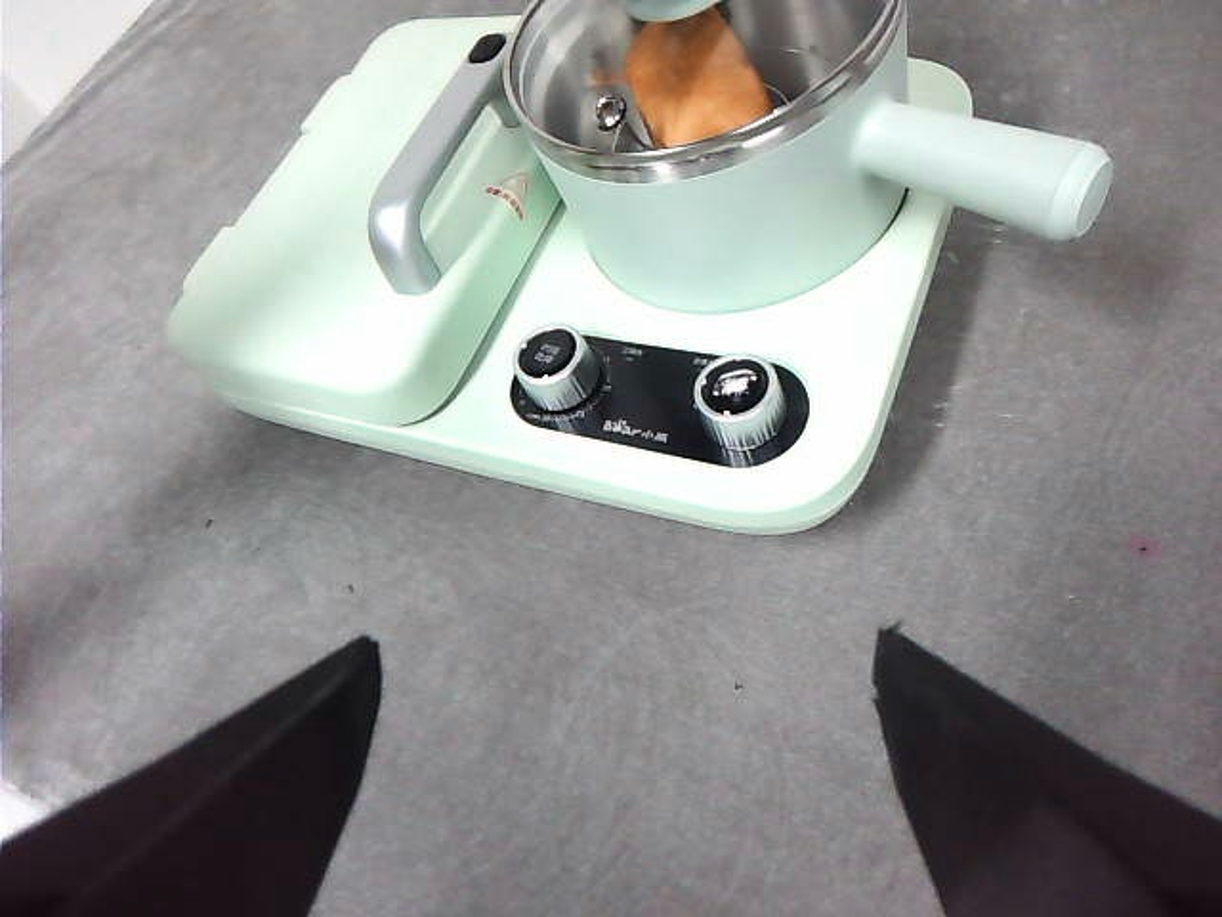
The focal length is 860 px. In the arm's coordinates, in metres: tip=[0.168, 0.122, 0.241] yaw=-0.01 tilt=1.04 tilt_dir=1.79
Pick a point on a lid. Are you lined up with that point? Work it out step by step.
Lid: at (812, 48)
Spot straight below the gripper: (857, 907)
Error right in the picture ≈ 0.044 m (measured in the arm's xy plane; from this camera angle, the point appears left of the landing spot)
Error up in the picture ≈ 0.313 m
Picture right, in the arm's axes = (cos(yaw), sin(yaw)) = (cos(-0.01), sin(-0.01)) = (1.000, -0.010)
Picture up, in the arm's axes = (-sin(yaw), cos(yaw)) = (0.010, 1.000)
Move = error right × picture right + error up × picture up = 0.044 × (1.000, -0.010) + 0.313 × (0.010, 1.000) = (0.047, 0.313) m
Target = tip + move = (0.168, 0.122) + (0.047, 0.313) = (0.215, 0.435) m
Distance to move = √(0.047² + 0.313²) = 0.317 m
Lined up (within 0.02 m)? 0.317 ≥ 0.02, so no
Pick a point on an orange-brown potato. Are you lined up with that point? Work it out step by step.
Orange-brown potato: at (697, 86)
Spot straight below the gripper: (857, 907)
Error right in the picture ≈ -0.001 m
Error up in the picture ≈ 0.258 m
Picture right, in the arm's axes = (cos(yaw), sin(yaw)) = (cos(-0.01), sin(-0.01)) = (1.000, -0.010)
Picture up, in the arm's axes = (-sin(yaw), cos(yaw)) = (0.010, 1.000)
Move = error right × picture right + error up × picture up = -0.001 × (1.000, -0.010) + 0.258 × (0.010, 1.000) = (0.002, 0.258) m
Target = tip + move = (0.168, 0.122) + (0.002, 0.258) = (0.170, 0.380) m
Distance to move = √(0.002² + 0.258²) = 0.258 m
Lined up (within 0.02 m)? 0.258 ≥ 0.02, so no
